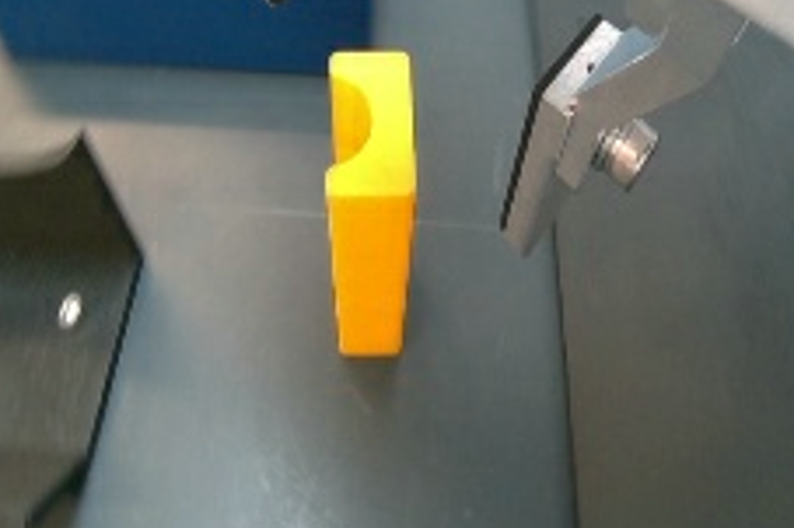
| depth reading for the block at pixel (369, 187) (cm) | 17.4 |
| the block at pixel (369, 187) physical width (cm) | 2.7 |
